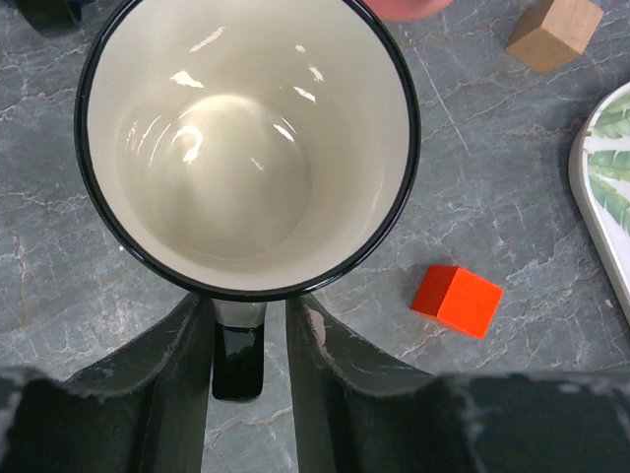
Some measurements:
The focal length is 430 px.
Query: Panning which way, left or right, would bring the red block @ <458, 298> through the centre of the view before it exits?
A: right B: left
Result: A
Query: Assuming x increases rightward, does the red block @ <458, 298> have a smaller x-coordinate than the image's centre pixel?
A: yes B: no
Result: B
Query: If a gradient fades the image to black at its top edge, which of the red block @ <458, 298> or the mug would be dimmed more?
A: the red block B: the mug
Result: B
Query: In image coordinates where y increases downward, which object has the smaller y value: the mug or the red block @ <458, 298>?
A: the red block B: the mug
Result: B
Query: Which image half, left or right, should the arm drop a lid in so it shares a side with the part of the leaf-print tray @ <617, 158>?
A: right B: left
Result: A
